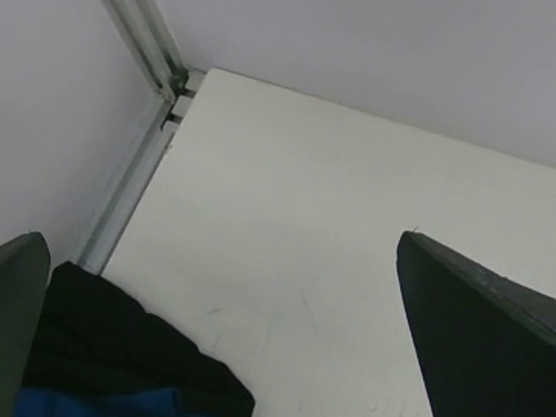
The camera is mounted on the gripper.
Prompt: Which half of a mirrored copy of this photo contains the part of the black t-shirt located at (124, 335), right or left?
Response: Right

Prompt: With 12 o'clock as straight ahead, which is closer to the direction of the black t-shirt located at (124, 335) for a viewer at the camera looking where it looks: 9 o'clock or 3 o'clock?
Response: 9 o'clock

